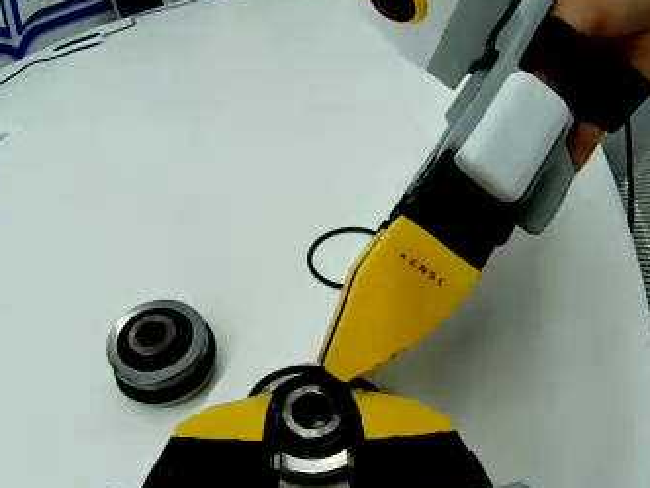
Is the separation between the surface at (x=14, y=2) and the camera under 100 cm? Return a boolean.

false

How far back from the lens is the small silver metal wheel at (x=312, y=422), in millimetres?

about 128 mm

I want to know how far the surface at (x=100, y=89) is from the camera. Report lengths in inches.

about 17.8 in

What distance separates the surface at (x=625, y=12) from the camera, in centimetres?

about 10.2 cm

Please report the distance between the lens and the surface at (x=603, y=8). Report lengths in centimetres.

about 10.2 cm

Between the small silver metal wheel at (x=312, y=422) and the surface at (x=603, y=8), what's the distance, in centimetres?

about 17.2 cm

